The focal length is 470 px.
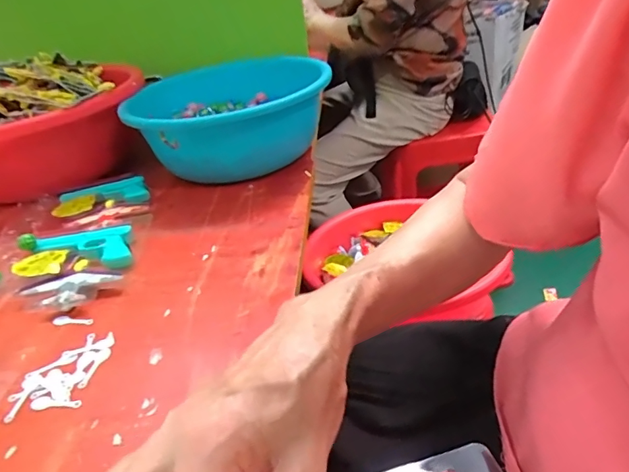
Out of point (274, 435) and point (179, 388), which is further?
point (179, 388)

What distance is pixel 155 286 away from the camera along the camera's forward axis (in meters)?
0.446

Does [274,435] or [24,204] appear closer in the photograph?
[274,435]

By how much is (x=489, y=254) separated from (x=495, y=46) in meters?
1.269

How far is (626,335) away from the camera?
219 millimetres

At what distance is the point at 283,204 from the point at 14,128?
1.103 feet

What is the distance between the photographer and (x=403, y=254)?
31.4 centimetres

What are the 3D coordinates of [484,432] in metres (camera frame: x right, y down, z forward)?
(0.136, 0.156, 0.375)

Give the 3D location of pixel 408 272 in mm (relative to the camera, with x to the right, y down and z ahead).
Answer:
(61, 24, 304)

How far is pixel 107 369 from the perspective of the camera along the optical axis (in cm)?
36.5

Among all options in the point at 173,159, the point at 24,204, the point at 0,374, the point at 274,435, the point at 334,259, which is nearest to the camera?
the point at 274,435

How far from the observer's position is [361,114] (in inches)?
44.26

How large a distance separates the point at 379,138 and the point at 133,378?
886mm

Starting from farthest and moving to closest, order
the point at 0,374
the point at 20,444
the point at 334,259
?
the point at 334,259 → the point at 0,374 → the point at 20,444

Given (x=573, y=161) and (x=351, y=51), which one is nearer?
(x=573, y=161)

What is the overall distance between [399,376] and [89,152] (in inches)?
19.87

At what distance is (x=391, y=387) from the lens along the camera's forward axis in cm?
46.3

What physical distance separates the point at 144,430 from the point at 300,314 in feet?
0.495

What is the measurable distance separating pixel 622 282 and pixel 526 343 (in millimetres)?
184

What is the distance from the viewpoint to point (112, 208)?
0.568 meters

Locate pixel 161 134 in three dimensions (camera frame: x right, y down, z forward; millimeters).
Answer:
(-179, -119, 550)

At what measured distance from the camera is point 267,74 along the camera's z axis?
0.789 meters

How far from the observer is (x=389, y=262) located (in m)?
0.298
